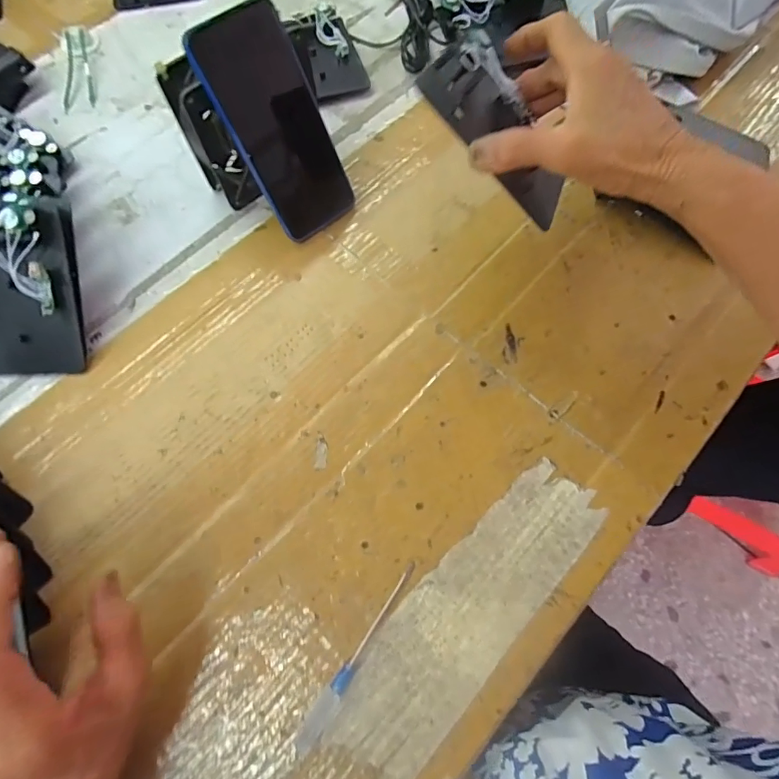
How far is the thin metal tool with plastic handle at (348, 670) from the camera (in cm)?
30.0
